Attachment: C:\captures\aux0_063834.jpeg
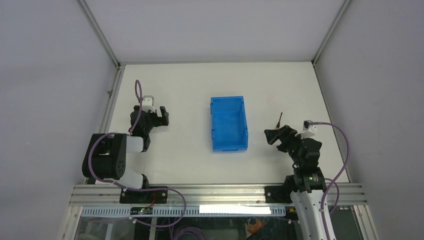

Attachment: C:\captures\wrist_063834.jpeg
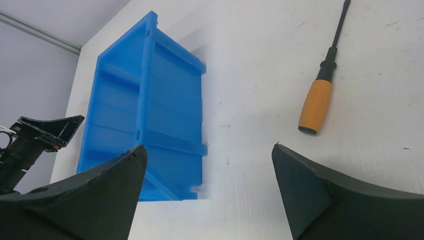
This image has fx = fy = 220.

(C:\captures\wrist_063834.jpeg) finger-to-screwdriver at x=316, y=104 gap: 120 mm
